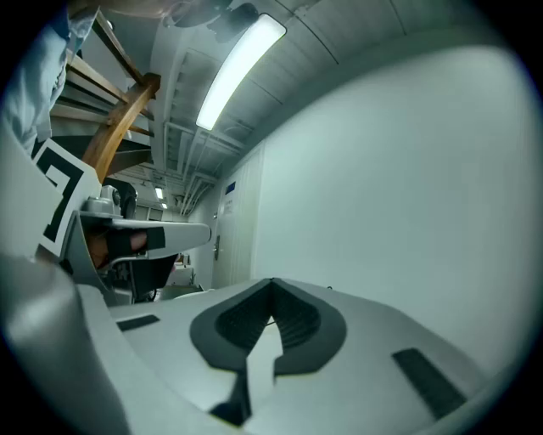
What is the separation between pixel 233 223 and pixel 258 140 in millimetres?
862

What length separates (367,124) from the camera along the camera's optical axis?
0.427 meters

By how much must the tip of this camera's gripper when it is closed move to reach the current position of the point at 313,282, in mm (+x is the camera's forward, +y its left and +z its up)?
(404, -184, -240)

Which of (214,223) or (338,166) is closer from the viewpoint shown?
(338,166)

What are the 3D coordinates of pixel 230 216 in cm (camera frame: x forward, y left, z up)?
(128.0, 43.6, -0.8)

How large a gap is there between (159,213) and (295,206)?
4.795 meters

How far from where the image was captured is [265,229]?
81.9cm

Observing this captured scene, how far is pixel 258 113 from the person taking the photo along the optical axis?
45.79 inches

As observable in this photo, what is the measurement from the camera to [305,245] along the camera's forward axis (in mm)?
579

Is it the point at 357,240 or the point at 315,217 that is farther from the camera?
the point at 315,217

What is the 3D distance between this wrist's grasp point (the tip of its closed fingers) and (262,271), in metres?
0.730

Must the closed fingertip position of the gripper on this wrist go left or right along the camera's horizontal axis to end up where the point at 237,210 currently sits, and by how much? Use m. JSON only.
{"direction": "left", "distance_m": 0.318}

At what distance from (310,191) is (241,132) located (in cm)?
132.1

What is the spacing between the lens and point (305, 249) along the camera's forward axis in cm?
57.6

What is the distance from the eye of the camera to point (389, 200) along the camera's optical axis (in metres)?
0.349

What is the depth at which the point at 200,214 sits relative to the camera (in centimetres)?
248.6

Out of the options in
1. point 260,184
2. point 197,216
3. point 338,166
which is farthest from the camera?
point 197,216

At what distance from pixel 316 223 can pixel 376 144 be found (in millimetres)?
424

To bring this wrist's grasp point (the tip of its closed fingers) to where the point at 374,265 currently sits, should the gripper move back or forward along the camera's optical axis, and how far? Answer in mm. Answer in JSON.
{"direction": "forward", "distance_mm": 243}

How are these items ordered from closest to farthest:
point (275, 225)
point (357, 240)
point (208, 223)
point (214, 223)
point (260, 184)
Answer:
point (357, 240), point (275, 225), point (260, 184), point (214, 223), point (208, 223)

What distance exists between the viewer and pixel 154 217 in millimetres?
3350

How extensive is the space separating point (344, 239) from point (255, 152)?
1.073 meters

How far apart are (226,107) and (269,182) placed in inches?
39.88

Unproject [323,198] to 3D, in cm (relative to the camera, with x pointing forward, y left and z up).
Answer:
(55.6, -22.9, 7.7)

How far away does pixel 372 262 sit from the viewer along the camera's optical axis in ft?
1.178

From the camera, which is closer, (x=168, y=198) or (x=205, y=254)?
(x=205, y=254)

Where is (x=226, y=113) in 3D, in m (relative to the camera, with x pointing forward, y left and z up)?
(1.130, 0.495, 1.099)
